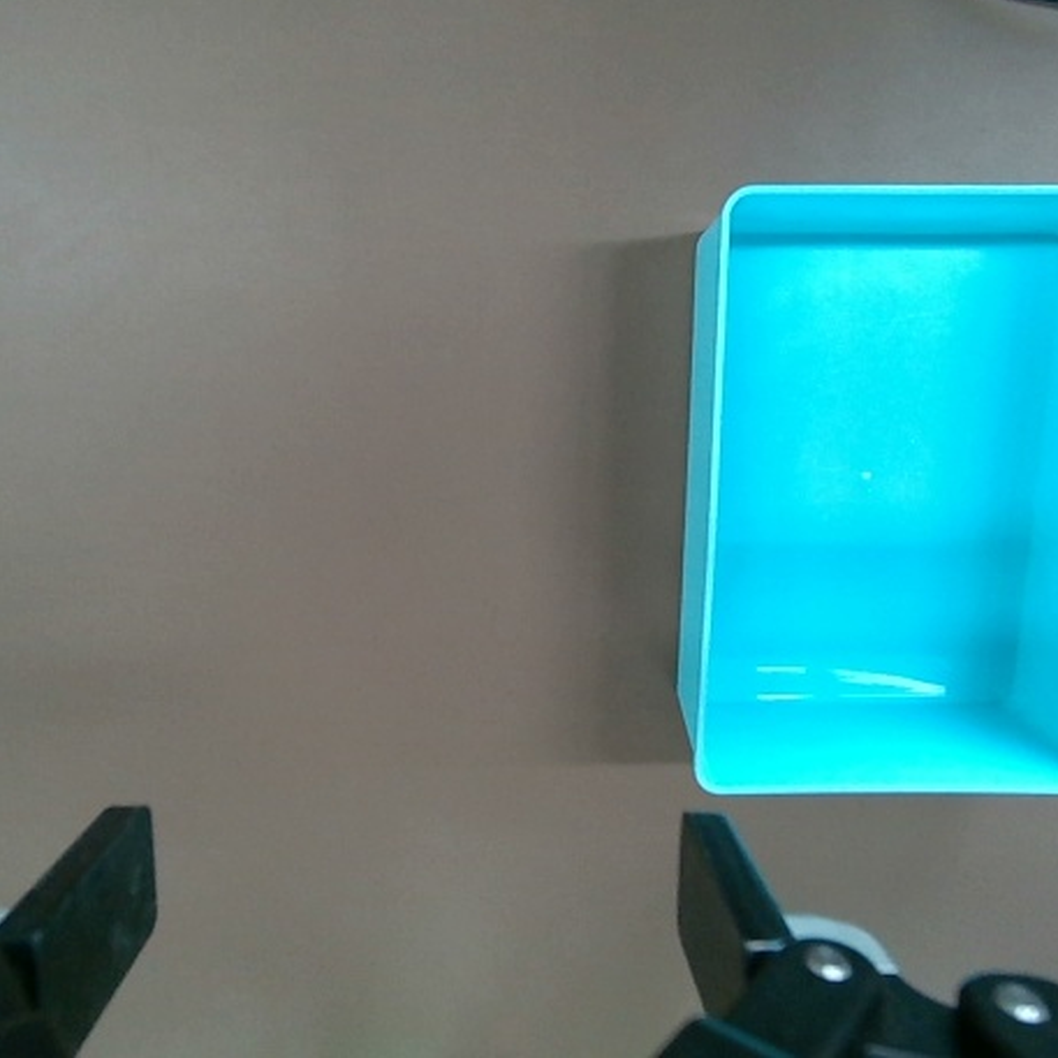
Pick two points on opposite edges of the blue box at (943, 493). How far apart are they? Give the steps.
Real span: about 31.9 cm
Edges: (930, 793), (958, 185)
Span in the image = sqrt((958 - 930)^2 + (793 - 185)^2) = 609 px
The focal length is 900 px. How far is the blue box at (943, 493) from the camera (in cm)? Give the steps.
Distance = focal length * real span / span in the image = 900 * 31.9 / 609 = 47.1 cm
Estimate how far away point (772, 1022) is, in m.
0.094
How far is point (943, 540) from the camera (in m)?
0.566
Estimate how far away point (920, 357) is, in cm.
54.5
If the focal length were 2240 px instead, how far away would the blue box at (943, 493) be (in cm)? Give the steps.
Distance = focal length * real span / span in the image = 2240 * 31.9 / 609 = 117.3 cm
